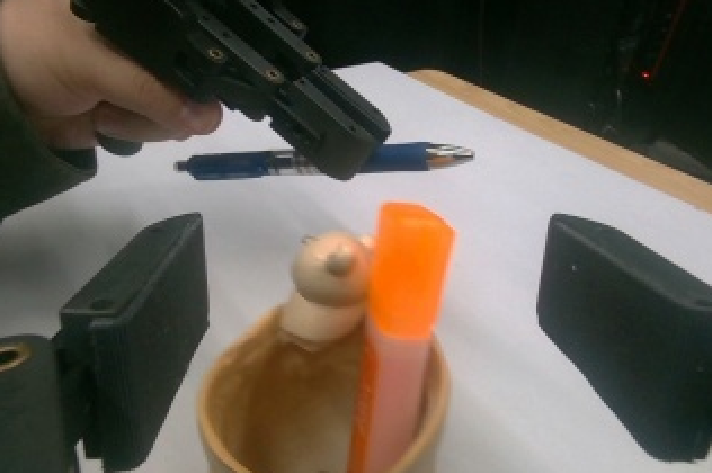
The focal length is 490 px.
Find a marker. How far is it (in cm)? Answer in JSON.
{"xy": [413, 235], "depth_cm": 13.8}
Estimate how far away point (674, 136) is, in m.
1.776
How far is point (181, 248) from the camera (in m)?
0.084
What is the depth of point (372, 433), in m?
0.153
